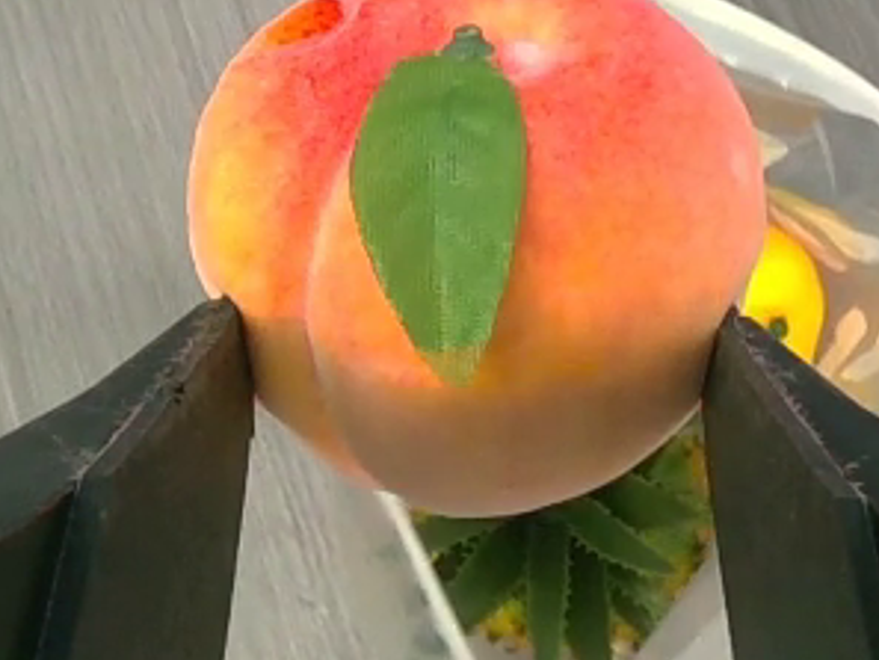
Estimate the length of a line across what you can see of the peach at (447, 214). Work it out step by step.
Physical size ≈ 6.6 cm
Opposite edges: (206, 113), (716, 328)
Size in the image = √((716 − 206)² + (328 − 113)²) = 553 px
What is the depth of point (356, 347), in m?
0.12
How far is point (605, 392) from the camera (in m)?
0.13
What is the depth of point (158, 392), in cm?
11.0
